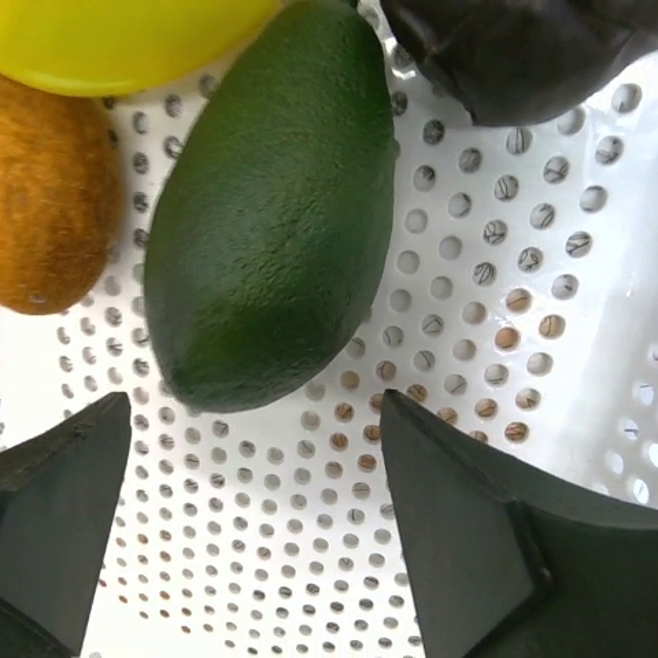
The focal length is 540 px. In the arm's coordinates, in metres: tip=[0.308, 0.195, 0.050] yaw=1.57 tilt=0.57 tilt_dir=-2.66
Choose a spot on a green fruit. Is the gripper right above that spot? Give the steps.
Green fruit: pixel (269, 239)
Going straight down, the gripper lands at: (284, 358)
Error right in the picture ≈ 0.010 m (as if seen from straight overhead; perspective puts the point's pixel left of the landing spot)
Error up in the picture ≈ 0.050 m
Picture right, in the arm's axes = (cos(yaw), sin(yaw)) = (cos(1.57), sin(1.57)) = (0.001, 1.000)
Picture up, in the arm's axes = (-sin(yaw), cos(yaw)) = (-1.000, 0.001)
Move = error right * picture right + error up * picture up = 0.010 * (0.001, 1.000) + 0.050 * (-1.000, 0.001) = (-0.050, 0.010) m
Target = tip + move = (0.308, 0.195) + (-0.050, 0.010) = (0.258, 0.205) m
Length of the move = sqrt((-0.050)^2 + 0.010^2) = 0.051 m
Lined up (within 0.02 m)? 0.051 >= 0.02, so no
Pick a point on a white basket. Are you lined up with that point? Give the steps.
White basket: pixel (535, 311)
Going straight down, the gripper lands at: (284, 358)
Error right in the picture ≈ 0.073 m
Error up in the picture ≈ 0.023 m
Picture right, in the arm's axes = (cos(yaw), sin(yaw)) = (cos(1.57), sin(1.57)) = (0.001, 1.000)
Picture up, in the arm's axes = (-sin(yaw), cos(yaw)) = (-1.000, 0.001)
Move = error right * picture right + error up * picture up = 0.073 * (0.001, 1.000) + 0.023 * (-1.000, 0.001) = (-0.023, 0.073) m
Target = tip + move = (0.308, 0.195) + (-0.023, 0.073) = (0.285, 0.268) m
Length of the move = sqrt((-0.023)^2 + 0.073^2) = 0.077 m
Lined up (within 0.02 m)? 0.077 >= 0.02, so no
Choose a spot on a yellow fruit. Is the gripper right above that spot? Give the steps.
Yellow fruit: pixel (17, 163)
Going straight down, the gripper lands at: (284, 358)
Error right in the picture ≈ -0.058 m
Error up in the picture ≈ 0.063 m
Picture right, in the arm's axes = (cos(yaw), sin(yaw)) = (cos(1.57), sin(1.57)) = (0.001, 1.000)
Picture up, in the arm's axes = (-sin(yaw), cos(yaw)) = (-1.000, 0.001)
Move = error right * picture right + error up * picture up = -0.058 * (0.001, 1.000) + 0.063 * (-1.000, 0.001) = (-0.063, -0.058) m
Target = tip + move = (0.308, 0.195) + (-0.063, -0.058) = (0.245, 0.137) m
Length of the move = sqrt((-0.063)^2 + (-0.058)^2) = 0.086 m
Lined up (within 0.02 m)? 0.086 >= 0.02, so no
